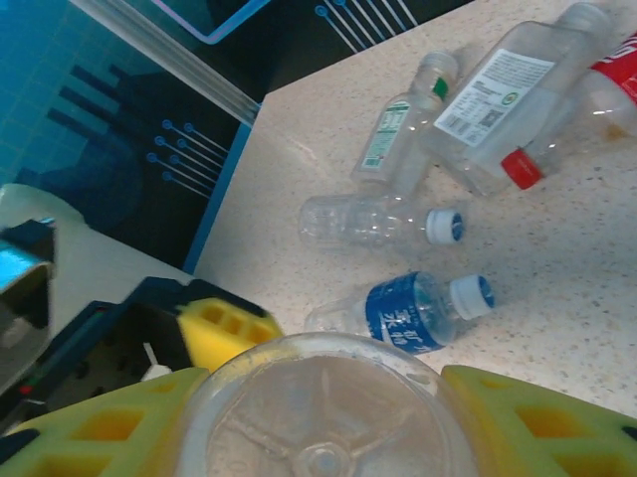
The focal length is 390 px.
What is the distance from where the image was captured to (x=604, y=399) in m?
0.23

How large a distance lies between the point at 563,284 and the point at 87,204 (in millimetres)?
696

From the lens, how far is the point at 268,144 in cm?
69.8

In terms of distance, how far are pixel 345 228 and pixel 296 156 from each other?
0.27 meters

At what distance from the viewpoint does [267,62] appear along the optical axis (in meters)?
0.70

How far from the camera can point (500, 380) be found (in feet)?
0.27

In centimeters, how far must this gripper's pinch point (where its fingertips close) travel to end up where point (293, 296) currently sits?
39.2

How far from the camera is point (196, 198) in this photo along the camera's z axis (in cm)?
78.9

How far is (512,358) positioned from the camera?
281 millimetres

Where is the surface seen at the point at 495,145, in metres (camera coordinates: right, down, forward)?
(0.137, -0.076, 0.304)

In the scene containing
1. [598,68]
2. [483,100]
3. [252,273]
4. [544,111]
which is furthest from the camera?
[252,273]

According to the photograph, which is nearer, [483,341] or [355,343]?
[355,343]

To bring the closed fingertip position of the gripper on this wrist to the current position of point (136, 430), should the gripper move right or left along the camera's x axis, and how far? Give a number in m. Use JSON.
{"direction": "left", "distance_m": 0.031}

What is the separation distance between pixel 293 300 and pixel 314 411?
1.312ft

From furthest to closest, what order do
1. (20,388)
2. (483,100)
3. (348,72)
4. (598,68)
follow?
(348,72), (483,100), (598,68), (20,388)

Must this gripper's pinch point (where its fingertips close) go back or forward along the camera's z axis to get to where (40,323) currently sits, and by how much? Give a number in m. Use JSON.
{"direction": "forward", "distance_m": 0.039}

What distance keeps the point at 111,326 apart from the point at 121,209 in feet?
2.01

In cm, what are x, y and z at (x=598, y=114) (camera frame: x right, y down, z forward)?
(18.5, -8.5, 25.6)

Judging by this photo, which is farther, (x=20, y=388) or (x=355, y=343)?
(x=20, y=388)

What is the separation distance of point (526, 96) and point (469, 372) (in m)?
0.28

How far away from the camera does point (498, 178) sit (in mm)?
316

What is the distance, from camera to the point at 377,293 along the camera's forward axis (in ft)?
1.03

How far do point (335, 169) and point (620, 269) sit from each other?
344 millimetres

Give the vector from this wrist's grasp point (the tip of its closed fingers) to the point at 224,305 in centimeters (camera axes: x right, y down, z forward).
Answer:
(-4.5, -0.6, 8.5)

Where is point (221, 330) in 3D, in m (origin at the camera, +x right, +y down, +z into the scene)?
(-0.042, 0.038, 0.167)

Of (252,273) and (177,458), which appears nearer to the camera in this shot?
(177,458)

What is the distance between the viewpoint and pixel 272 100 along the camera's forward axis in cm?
76.8
